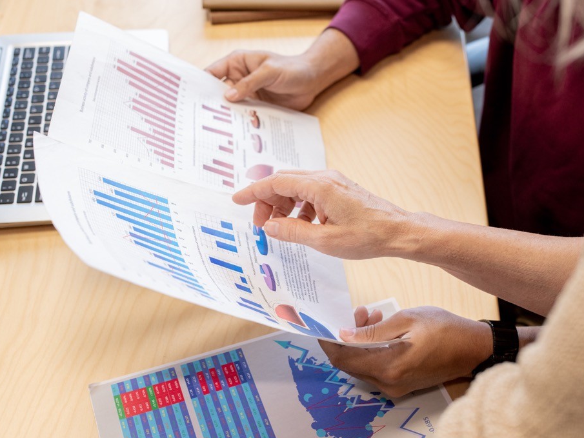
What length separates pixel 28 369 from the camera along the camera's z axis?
27.5 inches

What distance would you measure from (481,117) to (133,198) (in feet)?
2.08

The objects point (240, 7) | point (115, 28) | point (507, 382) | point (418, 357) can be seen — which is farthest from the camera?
point (240, 7)

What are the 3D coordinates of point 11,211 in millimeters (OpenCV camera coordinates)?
(-339, -9, 819)

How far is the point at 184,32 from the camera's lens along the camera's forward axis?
111cm

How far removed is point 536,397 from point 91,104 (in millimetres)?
596

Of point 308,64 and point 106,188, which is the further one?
point 308,64

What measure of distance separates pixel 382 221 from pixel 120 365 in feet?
1.02

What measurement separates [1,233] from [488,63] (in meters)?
0.75

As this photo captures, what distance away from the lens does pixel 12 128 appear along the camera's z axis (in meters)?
0.90

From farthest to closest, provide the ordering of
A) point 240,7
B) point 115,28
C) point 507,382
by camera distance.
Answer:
1. point 240,7
2. point 115,28
3. point 507,382

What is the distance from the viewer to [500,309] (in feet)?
3.35

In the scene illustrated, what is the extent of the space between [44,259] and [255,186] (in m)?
0.27

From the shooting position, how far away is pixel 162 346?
2.41ft

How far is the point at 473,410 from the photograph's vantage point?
0.47 meters

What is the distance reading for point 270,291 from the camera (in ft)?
2.31

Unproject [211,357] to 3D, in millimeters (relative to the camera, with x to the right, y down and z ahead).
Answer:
(-85, 146, 721)

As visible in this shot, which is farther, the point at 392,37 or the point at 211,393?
the point at 392,37

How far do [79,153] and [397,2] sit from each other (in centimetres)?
58

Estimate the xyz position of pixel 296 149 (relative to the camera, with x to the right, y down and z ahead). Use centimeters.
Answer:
(1, -9, 93)

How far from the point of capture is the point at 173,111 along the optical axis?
879mm

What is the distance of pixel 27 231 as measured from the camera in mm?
826

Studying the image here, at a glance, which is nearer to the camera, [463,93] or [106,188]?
[106,188]
